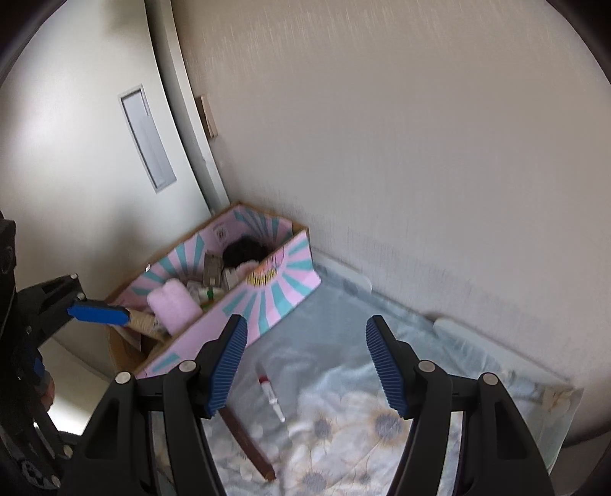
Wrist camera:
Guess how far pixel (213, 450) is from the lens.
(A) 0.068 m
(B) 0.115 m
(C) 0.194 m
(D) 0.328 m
C
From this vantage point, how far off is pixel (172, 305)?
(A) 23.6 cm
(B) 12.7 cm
A
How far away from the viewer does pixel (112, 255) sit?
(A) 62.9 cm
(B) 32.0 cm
B
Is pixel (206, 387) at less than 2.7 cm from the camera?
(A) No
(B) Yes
A
